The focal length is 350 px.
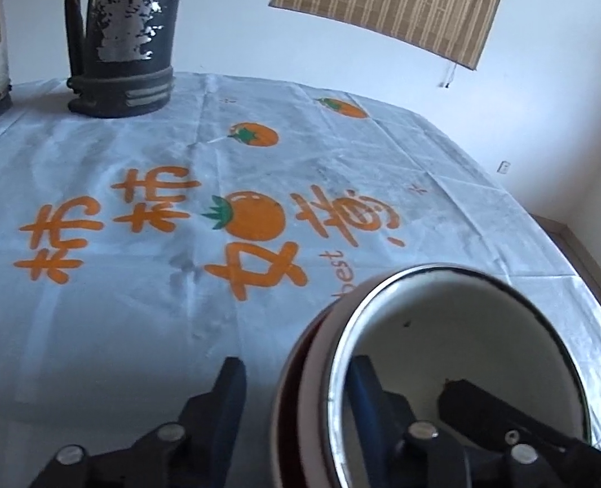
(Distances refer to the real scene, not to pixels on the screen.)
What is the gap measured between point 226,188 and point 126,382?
0.167 meters

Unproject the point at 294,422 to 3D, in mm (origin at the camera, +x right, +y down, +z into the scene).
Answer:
(-1, 42, 74)

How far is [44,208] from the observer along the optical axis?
19.4 centimetres

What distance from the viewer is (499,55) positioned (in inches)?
62.09

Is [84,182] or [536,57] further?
[536,57]

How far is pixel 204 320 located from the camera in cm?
16.3

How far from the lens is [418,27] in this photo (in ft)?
4.825

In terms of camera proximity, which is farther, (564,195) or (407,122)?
(564,195)

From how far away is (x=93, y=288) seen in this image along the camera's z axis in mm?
159

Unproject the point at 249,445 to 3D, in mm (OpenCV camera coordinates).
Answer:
(-21, 81, 121)

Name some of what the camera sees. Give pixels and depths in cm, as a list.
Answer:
- black thermos (124,8): 25.6 cm

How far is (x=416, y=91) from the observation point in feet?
5.594

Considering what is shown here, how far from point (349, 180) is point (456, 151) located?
0.996 ft

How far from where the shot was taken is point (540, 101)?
1787 millimetres

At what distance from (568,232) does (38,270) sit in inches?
144.68

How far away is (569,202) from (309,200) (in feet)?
10.807

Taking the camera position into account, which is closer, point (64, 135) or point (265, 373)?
point (265, 373)

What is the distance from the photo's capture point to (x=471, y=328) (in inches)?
4.90
